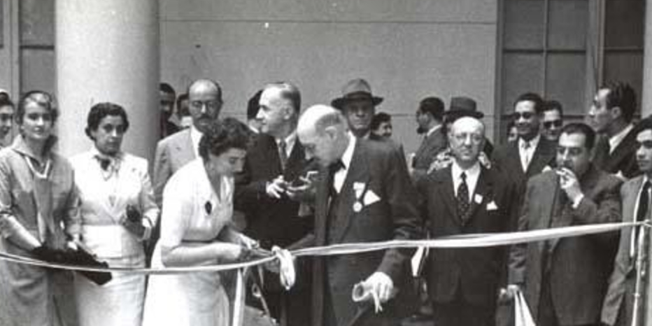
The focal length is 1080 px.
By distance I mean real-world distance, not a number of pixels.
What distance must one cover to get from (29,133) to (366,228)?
212 centimetres

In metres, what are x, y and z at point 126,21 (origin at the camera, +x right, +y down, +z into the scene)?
(-1.75, -1.25, 9.49)

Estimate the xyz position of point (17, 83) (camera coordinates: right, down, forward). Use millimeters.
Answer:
(-3523, -906, 12307)

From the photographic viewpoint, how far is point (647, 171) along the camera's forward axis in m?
6.55

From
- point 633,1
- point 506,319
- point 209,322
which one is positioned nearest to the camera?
point 209,322

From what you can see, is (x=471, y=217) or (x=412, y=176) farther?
(x=412, y=176)

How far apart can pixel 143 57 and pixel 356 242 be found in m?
4.10

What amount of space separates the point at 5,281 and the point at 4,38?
630cm

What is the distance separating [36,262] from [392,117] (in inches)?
250

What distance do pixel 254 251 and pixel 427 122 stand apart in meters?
4.76

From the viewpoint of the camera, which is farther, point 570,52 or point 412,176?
point 570,52

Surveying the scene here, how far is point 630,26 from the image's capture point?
40.3 feet

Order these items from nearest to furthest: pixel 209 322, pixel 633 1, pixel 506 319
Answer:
pixel 209 322, pixel 506 319, pixel 633 1

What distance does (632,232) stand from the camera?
20.5ft

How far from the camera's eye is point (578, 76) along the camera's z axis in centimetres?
1237

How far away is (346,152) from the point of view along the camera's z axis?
6227 millimetres

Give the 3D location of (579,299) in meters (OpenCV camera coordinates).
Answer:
(1.57, 0.85, 6.70)

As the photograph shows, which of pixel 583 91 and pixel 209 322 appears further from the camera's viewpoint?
pixel 583 91

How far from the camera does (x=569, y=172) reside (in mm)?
6679

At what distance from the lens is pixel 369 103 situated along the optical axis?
8.31 m

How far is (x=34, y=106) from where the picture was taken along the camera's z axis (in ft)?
21.3

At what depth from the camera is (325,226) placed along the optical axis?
20.5ft

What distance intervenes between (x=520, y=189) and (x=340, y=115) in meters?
1.83
